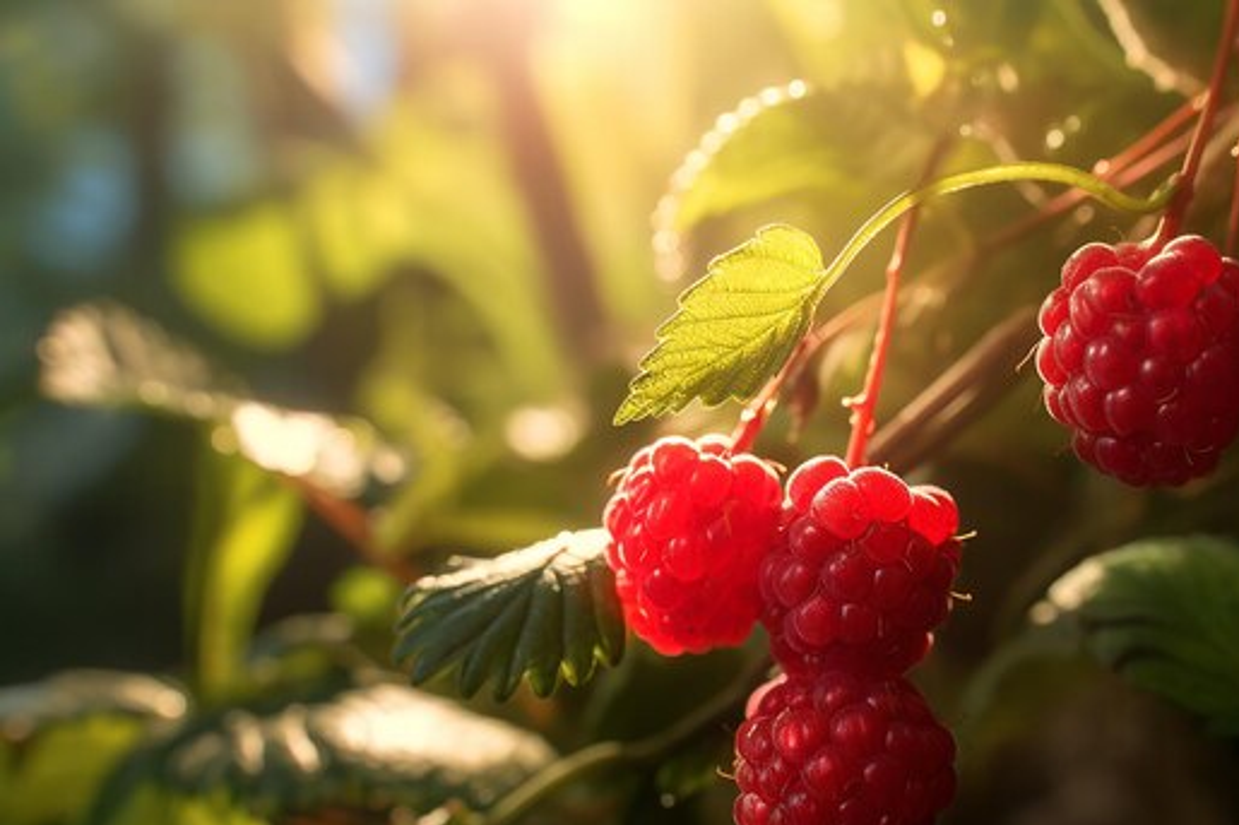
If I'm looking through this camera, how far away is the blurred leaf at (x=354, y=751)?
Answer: Around 0.253 meters.
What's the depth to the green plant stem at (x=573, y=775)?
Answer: About 0.227 meters from the camera.
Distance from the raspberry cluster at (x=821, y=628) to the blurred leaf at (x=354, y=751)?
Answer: Roughly 0.089 meters.
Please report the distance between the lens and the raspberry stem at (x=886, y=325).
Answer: Approximately 0.192 meters.
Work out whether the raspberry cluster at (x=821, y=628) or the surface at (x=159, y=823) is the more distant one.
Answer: The surface at (x=159, y=823) lies farther out.
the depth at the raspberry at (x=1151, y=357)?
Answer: Estimated at 0.175 meters.
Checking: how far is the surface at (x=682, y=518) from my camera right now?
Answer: Close to 0.187 meters.
